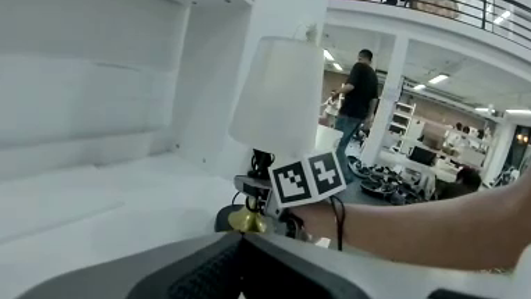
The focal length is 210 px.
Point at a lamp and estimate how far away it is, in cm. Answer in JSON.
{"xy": [277, 107], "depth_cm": 30.8}
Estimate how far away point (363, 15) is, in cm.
319.8
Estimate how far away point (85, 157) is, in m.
0.490
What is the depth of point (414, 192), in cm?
281.7
